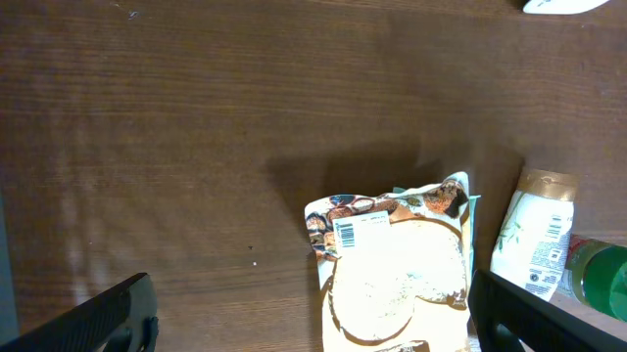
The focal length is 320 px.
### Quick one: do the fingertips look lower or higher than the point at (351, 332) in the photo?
Higher

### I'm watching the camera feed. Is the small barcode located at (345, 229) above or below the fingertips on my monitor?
Above

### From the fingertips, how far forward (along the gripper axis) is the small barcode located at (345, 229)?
160 mm

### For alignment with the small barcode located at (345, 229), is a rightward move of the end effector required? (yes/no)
Yes

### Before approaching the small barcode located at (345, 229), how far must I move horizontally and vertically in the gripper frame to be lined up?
Right by 28 mm and down by 90 mm

